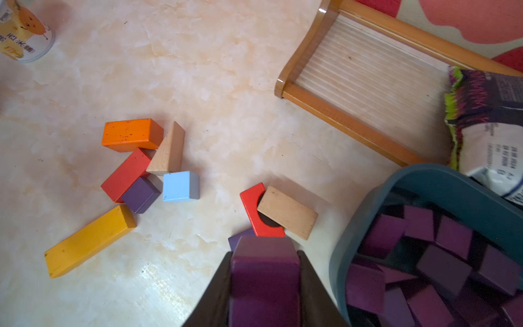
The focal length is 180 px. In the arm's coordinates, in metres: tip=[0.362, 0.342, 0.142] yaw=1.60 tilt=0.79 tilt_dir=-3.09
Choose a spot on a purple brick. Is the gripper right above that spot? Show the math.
Purple brick: at (264, 282)
Going straight down, the gripper lands at: (263, 261)
Offset right in the image ≈ 0.000 m
Offset up in the image ≈ -0.004 m
Image right, in the arm's axes = (cos(yaw), sin(yaw)) = (cos(1.60), sin(1.60)) = (-0.029, 1.000)
Image up, in the arm's axes = (-sin(yaw), cos(yaw)) = (-1.000, -0.029)
Move = offset right × image right + offset up × image up = 0.000 × (-0.029, 1.000) + (-0.004) × (-1.000, -0.029) = (0.004, 0.000) m
Goal = tip + move = (0.362, 0.342) + (0.004, 0.000) = (0.366, 0.342) m
Distance to move = √(0.004² + 0.000²) = 0.004 m
Lined up (within 0.02 m)? 0.004 < 0.02, so yes
